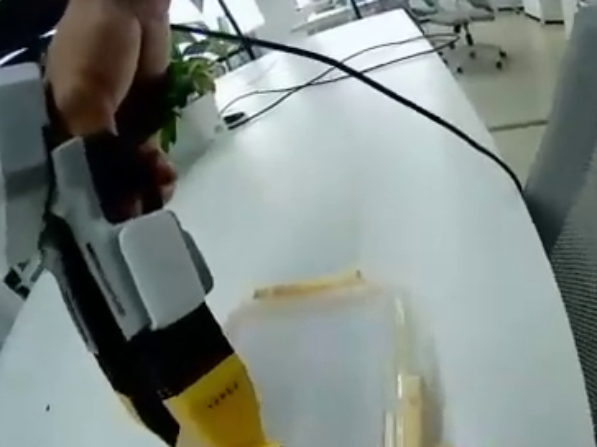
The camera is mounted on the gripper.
- depth at the white table at (333, 178): 39.6 cm
- depth at point (510, 99): 196.6 cm
- depth at point (306, 194): 39.5 cm
- depth at the potted plant at (191, 79): 67.5 cm
- depth at point (416, 50): 70.1 cm
- depth at point (134, 199): 10.6 cm
